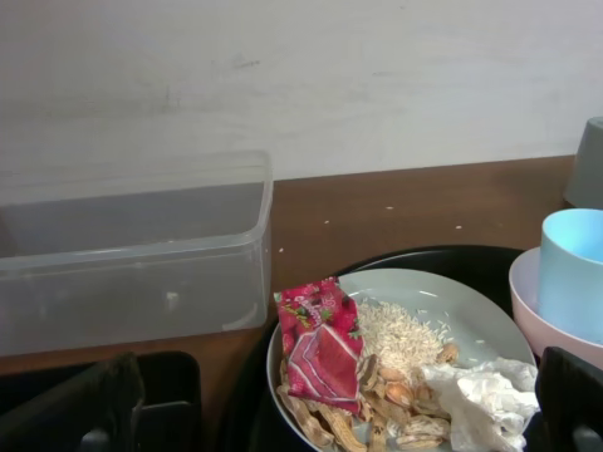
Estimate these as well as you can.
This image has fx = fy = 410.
- Please tell me the depth of the plate at pixel column 493, row 314 as seen from the camera.
- 0.315m
- What distance is the surface at column 422, row 236 from the camera at?
- 0.451m
- What is the distance between the surface at column 220, row 215 and the plate at pixel column 493, row 314, measured point to point?
- 0.307m
